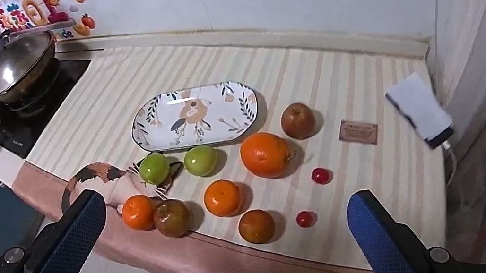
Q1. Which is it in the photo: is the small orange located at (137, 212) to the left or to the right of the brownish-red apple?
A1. left

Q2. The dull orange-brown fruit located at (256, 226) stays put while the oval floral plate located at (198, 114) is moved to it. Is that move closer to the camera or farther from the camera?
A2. closer

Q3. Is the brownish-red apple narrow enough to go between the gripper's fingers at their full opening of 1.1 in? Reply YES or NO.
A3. NO

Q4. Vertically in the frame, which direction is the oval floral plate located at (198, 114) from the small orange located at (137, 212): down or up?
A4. up

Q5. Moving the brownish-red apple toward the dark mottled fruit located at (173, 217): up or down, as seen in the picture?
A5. down

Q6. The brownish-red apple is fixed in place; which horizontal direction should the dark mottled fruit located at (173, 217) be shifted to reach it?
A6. right

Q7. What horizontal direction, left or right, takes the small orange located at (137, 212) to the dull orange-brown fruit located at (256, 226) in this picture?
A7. right

